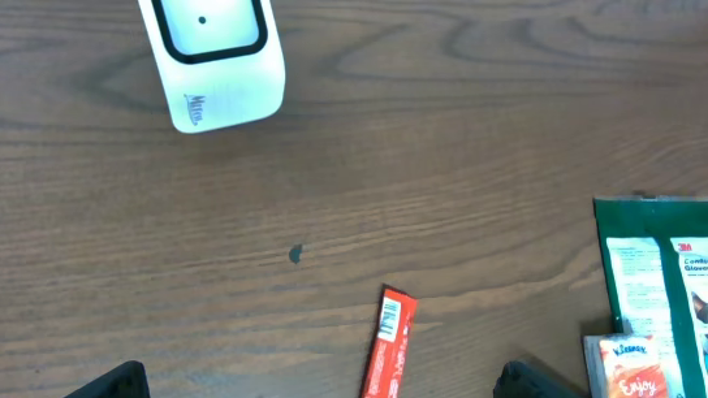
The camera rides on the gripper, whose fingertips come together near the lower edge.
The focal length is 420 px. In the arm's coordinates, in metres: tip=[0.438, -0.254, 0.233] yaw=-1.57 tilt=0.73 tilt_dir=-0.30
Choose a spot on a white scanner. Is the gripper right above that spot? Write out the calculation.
White scanner: at (214, 59)
Spot straight below the gripper: (238, 351)
Offset right in the image ~ -0.033 m
Offset up in the image ~ 0.197 m
Image right, in the arm's axes = (cos(yaw), sin(yaw)) = (cos(-1.57), sin(-1.57)) = (0.001, -1.000)
Image up, in the arm's axes = (-sin(yaw), cos(yaw)) = (1.000, 0.001)
Move = offset right * image right + offset up * image up = -0.033 * (0.001, -1.000) + 0.197 * (1.000, 0.001) = (0.197, 0.033) m
Target = tip + move = (0.438, -0.254) + (0.197, 0.033) = (0.635, -0.221) m
Distance to move = sqrt(0.197**2 + 0.033**2) = 0.200 m
Lined up (within 0.02 m)? 0.200 >= 0.02, so no
